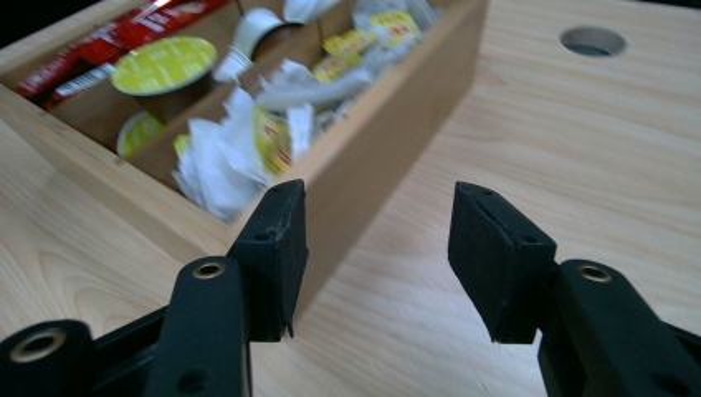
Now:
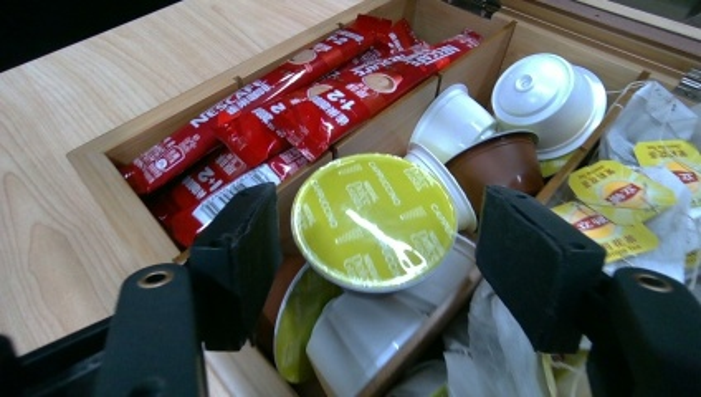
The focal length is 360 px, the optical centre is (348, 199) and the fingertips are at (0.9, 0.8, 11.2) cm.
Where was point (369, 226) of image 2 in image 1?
[159, 67]
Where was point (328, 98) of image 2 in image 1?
[150, 19]
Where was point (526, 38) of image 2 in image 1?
out of view
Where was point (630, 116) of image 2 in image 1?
[371, 3]
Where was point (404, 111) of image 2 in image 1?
[211, 24]
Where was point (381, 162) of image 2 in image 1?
[175, 41]
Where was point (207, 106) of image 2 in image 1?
[69, 43]
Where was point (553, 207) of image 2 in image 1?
[316, 64]
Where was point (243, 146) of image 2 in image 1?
[92, 56]
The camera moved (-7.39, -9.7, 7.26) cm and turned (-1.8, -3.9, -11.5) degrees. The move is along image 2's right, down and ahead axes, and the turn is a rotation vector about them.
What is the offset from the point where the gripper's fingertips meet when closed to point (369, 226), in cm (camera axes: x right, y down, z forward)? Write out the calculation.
Same point in image 1: (159, 67)
Lens distortion: small
With the camera's turn undone = (159, 67) rotated by (1.8, 3.9, 11.5) degrees = (217, 26)
Shift in y = 26 − 226 = -200 px
Pixels from centre = 26 − 199 = -173 px
Depth = (focal length × move down − pixels from centre × move ahead) / shift = (360 × (-9.7) − (-173) × 7.26) / (-200) = (-3492 − (-1255.98)) / (-200) = -2236.02 / (-200) = 11.2 cm
Right of the camera = (x − centre x) × depth / focal length = (369 − 348) × 11.2 / 360 = 0.7 cm
Down from the camera = (y − centre y) × depth / focal length = (226 − 199) × 11.2 / 360 = 0.8 cm
From the fingertips = (right, down, depth) − fingertips = (0.7, 0.8, 11.2) − (0.9, 0.8, 11.2) = (-0.2, 0.0, 0.0) cm
Between the fingers? yes
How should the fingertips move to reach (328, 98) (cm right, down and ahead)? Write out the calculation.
Same point in image 1: (150, 19)
Lens distortion: small
With the camera's turn undone = (150, 19) rotated by (1.8, 3.9, 11.5) degrees = (217, -23)
Shift in y = -23 − 98 = -121 px
Pixels from centre = -23 − 199 = -222 px
Depth = (focal length × move down − pixels from centre × move ahead) / shift = (360 × (-9.7) − (-222) × 7.26) / (-121) = (-3492 − (-1611.72)) / (-121) = -1880.28 / (-121) = 15.5 cm
Right of the camera = (x − centre x) × depth / focal length = (328 − 348) × 15.5 / 360 = -0.9 cm
Down from the camera = (y − centre y) × depth / focal length = (98 − 199) × 15.5 / 360 = -4.3 cm
From the fingertips = (right, down, depth) − fingertips = (-0.9, -4.3, 15.5) − (0.9, 0.8, 11.2) = (-1.8, -5.1, 4.3) cm
Between the fingers? no
